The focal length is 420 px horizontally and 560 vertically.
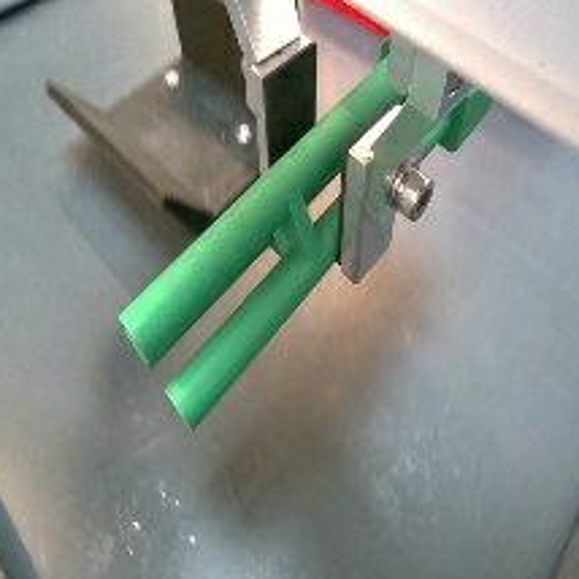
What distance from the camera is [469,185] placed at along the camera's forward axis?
256mm

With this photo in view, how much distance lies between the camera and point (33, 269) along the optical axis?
0.802ft

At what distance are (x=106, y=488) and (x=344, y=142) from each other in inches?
5.79

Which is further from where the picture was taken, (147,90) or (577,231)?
(147,90)

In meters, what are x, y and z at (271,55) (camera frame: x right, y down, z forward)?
(-0.005, -0.054, 0.130)

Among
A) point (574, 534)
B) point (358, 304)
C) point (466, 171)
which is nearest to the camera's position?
point (574, 534)

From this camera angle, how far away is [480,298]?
0.217 meters

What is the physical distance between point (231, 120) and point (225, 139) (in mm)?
15

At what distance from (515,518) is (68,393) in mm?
205

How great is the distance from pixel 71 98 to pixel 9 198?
65mm

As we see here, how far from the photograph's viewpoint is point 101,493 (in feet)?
0.598

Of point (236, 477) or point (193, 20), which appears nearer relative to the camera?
point (236, 477)

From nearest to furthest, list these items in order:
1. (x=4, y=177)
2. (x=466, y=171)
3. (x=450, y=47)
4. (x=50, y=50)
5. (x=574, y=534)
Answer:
(x=450, y=47) → (x=574, y=534) → (x=466, y=171) → (x=4, y=177) → (x=50, y=50)

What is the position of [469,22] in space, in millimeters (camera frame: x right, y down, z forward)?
(28, -31, 65)

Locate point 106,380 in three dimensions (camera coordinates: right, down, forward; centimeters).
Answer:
(-8.9, 3.3, 20.8)

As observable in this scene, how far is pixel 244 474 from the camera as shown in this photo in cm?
18.2

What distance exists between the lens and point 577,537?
153 mm

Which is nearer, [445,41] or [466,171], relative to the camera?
[445,41]

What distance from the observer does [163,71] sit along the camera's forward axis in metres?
0.318

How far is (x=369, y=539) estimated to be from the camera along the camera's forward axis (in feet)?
0.547

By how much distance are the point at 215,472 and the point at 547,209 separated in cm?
21.6

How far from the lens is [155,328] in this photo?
0.103 meters

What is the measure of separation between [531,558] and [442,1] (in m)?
0.162
